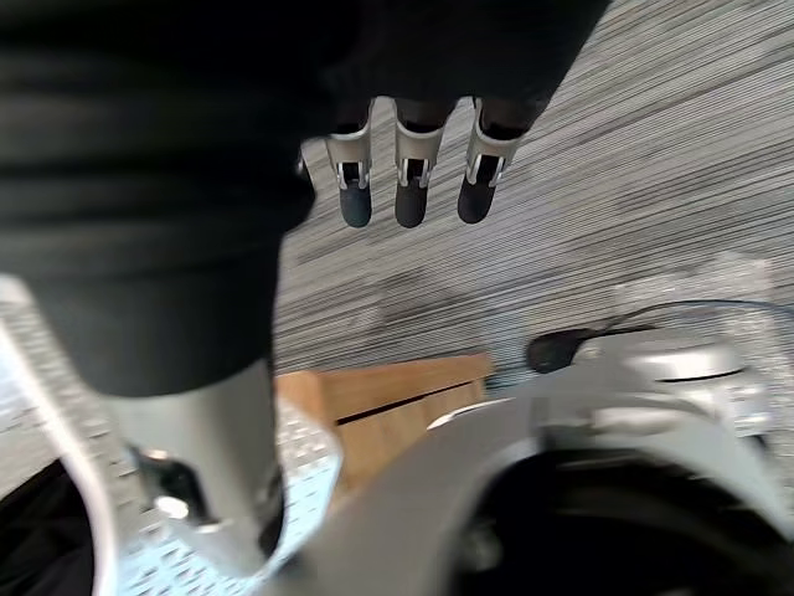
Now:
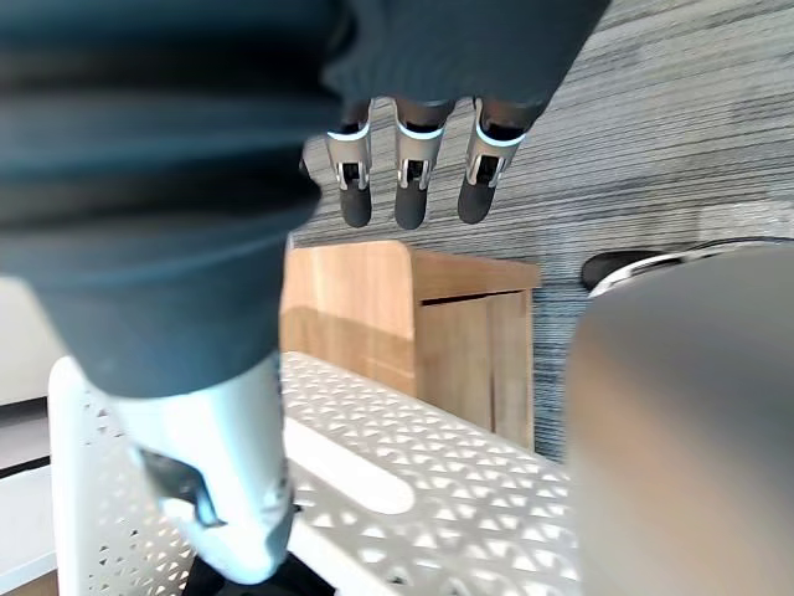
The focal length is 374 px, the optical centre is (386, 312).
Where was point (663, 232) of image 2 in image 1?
[586, 311]
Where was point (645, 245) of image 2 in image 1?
[574, 324]
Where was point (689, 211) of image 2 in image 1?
[603, 290]
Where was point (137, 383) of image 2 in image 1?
on the gripper
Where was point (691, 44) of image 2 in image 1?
[569, 158]
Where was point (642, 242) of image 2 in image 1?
[571, 322]
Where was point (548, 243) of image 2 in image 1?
[492, 332]
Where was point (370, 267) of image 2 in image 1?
[289, 395]
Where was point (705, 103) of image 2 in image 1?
[591, 202]
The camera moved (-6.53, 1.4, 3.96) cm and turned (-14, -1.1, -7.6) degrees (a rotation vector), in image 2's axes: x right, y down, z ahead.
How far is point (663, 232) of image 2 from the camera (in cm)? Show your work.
Same point in image 1: (586, 311)
Lens distortion: small
Corrected for the turn = (586, 311) rotated by (14, 1.1, 7.6) degrees = (604, 246)
Parallax in x = 604 - 663 = -59 px
Pixels from centre = 604 - 386 = 218 px
Depth = (focal length × move right - pixels from centre × move ahead) / parallax = (374 × (-6.53) - 218 × 3.96) / (-59) = (-2442.22 - 863.28) / (-59) = -3305.5 / (-59) = 56.0 cm
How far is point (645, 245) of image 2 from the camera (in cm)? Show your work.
Same point in image 1: (574, 324)
Lens distortion: small
Corrected for the turn = (574, 324) rotated by (14, 1.1, 7.6) degrees = (589, 258)
Parallax in x = 589 - 645 = -56 px
Pixels from centre = 589 - 386 = 203 px
Depth = (focal length × move right - pixels from centre × move ahead) / parallax = (374 × (-6.53) - 203 × 3.96) / (-56) = (-2442.22 - 803.88) / (-56) = -3246.1 / (-56) = 58.0 cm
